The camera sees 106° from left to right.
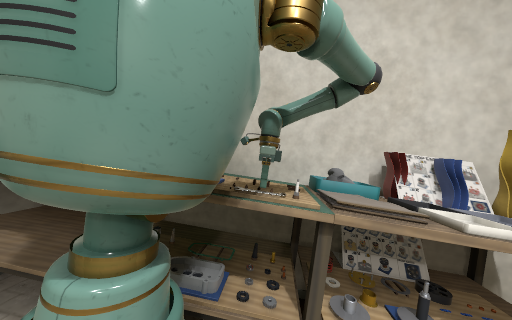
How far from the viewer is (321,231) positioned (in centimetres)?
59.4

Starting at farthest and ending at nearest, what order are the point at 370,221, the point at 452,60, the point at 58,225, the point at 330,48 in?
the point at 452,60 > the point at 58,225 > the point at 370,221 > the point at 330,48

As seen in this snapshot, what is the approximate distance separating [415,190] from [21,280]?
90.56 inches

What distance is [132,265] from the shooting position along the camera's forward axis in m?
0.30

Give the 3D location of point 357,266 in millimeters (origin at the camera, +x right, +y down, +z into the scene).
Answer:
(524, 549, 994)

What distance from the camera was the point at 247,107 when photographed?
31.7 centimetres

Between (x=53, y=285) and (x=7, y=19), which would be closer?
(x=7, y=19)

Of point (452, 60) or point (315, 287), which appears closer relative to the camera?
point (315, 287)

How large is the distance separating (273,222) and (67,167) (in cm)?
115.9

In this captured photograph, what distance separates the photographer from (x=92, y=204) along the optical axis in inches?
8.43

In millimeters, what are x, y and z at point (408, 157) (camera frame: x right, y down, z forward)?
(846, -14, 1069)

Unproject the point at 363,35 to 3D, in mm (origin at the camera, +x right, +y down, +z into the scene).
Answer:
(658, -762, 1179)

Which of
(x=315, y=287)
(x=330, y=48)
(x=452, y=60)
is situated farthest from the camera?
(x=452, y=60)

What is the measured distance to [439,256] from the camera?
1.14 meters

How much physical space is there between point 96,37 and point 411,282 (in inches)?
53.94

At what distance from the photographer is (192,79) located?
8.47 inches

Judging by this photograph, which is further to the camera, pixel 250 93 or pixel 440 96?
pixel 440 96

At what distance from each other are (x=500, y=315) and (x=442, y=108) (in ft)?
3.29

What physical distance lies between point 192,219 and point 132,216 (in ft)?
3.54

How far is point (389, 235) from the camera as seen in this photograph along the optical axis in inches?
41.86

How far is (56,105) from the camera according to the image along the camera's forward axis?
0.592 ft

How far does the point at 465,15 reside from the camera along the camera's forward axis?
1.12 m

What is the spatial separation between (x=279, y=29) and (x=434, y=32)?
1394 millimetres
